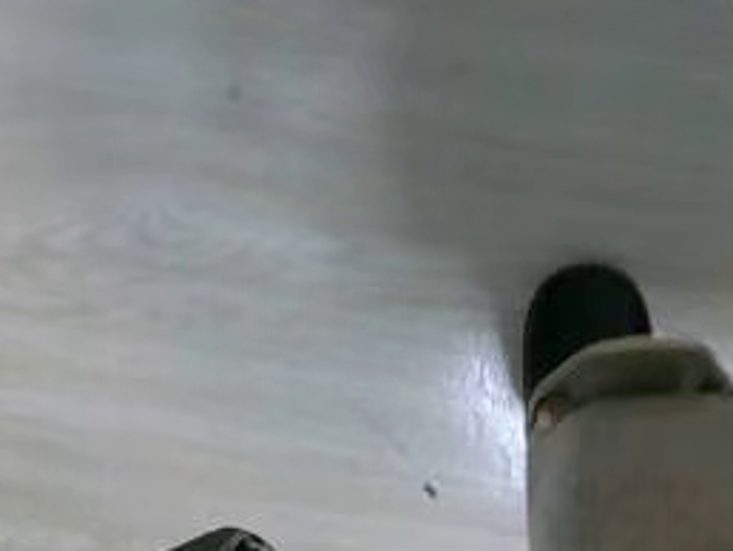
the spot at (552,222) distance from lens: 61.6 cm.
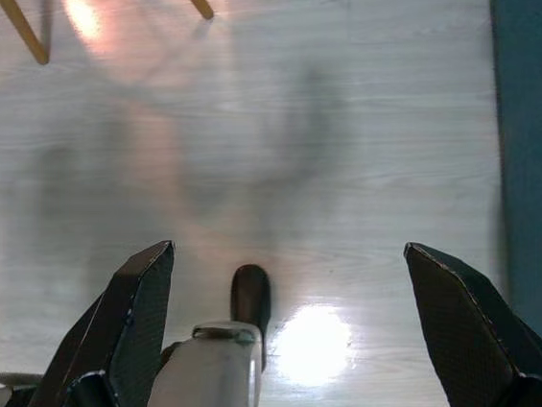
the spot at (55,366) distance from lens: 6.6 cm.
